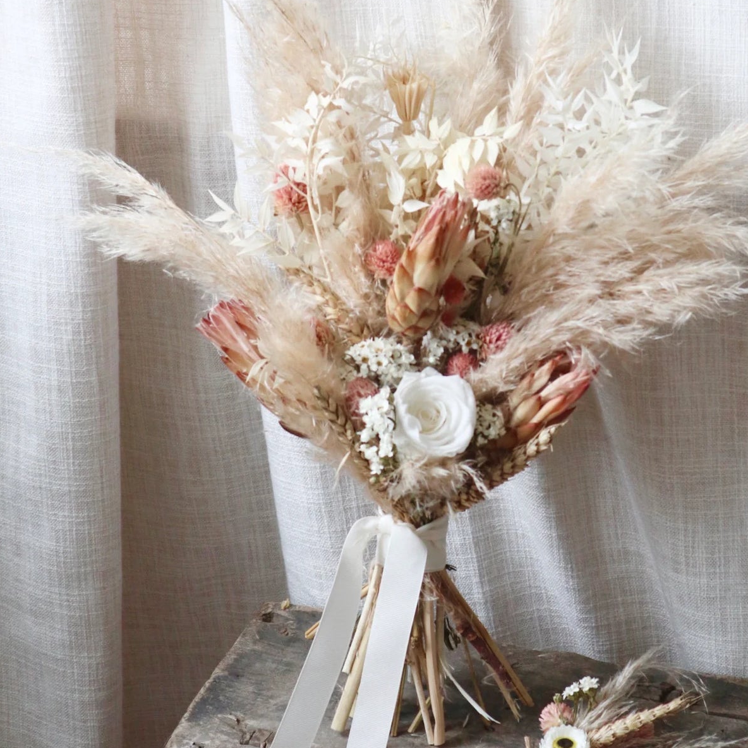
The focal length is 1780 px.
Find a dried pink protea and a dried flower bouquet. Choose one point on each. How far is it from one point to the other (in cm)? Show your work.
Dried pink protea: at (429, 265), depth ≈ 104.4 cm
Dried flower bouquet: at (444, 261), depth ≈ 104.7 cm
Offset in the image plane ≈ 0.9 cm
Depth offset = 104.7 − 104.4 = 0.3 cm
Distance = √(offset in the image plane² + depth offset²) = √(0.9² + 0.3²) = 0.9 cm
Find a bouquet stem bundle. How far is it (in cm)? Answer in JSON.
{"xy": [429, 655], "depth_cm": 115.3}
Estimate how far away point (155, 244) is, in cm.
110.4
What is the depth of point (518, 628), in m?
1.368
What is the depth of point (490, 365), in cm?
107.0
